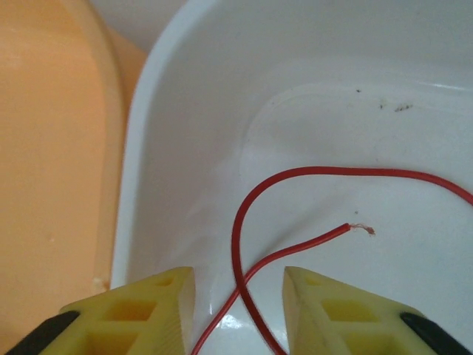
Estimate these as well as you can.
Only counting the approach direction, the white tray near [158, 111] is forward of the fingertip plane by 11 mm.
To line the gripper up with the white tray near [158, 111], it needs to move 23 mm to the left.
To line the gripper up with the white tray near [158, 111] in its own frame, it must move 52 mm up.
